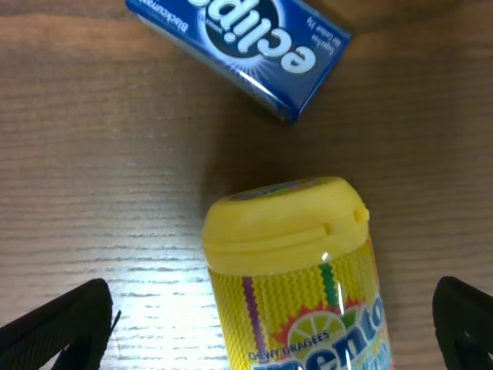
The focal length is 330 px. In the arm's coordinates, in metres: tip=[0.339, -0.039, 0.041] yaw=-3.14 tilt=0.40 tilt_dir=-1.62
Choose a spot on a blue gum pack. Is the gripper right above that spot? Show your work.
Blue gum pack: pixel (241, 36)
Spot straight below the gripper: (267, 305)
Error right in the picture ≈ -0.010 m
Error up in the picture ≈ 0.087 m
Picture right, in the arm's axes = (cos(yaw), sin(yaw)) = (cos(-3.14), sin(-3.14)) = (-1.000, -0.002)
Picture up, in the arm's axes = (-sin(yaw), cos(yaw)) = (0.002, -1.000)
Move = error right × picture right + error up × picture up = -0.010 × (-1.000, -0.002) + 0.087 × (0.002, -1.000) = (0.010, -0.087) m
New position = tip + move = (0.339, -0.039) + (0.010, -0.087) = (0.349, -0.126) m
Distance to move = √(0.010² + (-0.087)²) = 0.088 m
Lined up (within 0.02 m)? 0.088 ≥ 0.02, so no
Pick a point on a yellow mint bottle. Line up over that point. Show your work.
Yellow mint bottle: pixel (292, 278)
Spot straight below the gripper: (267, 305)
Error right in the picture ≈ 0.006 m
Error up in the picture ≈ 0.009 m
Picture right, in the arm's axes = (cos(yaw), sin(yaw)) = (cos(-3.14), sin(-3.14)) = (-1.000, -0.002)
Picture up, in the arm's axes = (-sin(yaw), cos(yaw)) = (0.002, -1.000)
Move = error right × picture right + error up × picture up = 0.006 × (-1.000, -0.002) + 0.009 × (0.002, -1.000) = (-0.006, -0.009) m
New position = tip + move = (0.339, -0.039) + (-0.006, -0.009) = (0.333, -0.048) m
Distance to move = √((-0.006)² + (-0.009)²) = 0.011 m
Lined up to begin with (within 0.02 m)? 0.011 < 0.02, so yes
